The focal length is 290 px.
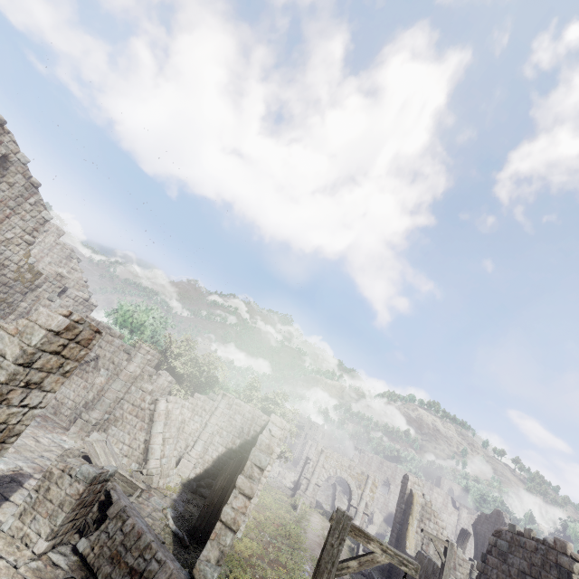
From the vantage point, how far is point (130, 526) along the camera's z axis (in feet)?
27.8

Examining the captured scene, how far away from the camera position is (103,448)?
571 inches

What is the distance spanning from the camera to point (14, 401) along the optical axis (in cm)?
505

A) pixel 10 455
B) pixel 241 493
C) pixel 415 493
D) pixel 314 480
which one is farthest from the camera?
pixel 314 480

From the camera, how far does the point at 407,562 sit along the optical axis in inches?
192

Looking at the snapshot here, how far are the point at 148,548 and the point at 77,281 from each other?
2583 centimetres

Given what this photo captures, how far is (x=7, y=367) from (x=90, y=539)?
22.5 ft

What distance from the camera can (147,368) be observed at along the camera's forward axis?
18891 mm

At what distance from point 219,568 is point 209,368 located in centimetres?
2136

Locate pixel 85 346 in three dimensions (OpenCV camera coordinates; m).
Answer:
(-4.27, 1.20, 6.05)

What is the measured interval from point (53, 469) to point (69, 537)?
2.16m

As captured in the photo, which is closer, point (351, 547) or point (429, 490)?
point (351, 547)

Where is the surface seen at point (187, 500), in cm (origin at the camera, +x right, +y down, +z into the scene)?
(-567, 1177, 1612)

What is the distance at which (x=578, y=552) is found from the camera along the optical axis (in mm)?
23391

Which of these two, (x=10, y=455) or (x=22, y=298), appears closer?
(x=10, y=455)

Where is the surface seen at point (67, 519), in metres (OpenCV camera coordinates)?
(-6.17, 6.40, 8.05)

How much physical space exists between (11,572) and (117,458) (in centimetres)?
843

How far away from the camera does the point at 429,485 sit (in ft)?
189

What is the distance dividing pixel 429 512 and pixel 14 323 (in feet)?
100

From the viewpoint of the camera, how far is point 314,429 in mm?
73375

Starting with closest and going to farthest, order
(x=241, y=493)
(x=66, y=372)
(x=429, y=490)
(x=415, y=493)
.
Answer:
(x=66, y=372) < (x=241, y=493) < (x=415, y=493) < (x=429, y=490)

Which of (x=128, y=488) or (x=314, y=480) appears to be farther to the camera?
(x=314, y=480)

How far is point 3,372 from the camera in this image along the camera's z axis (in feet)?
15.6
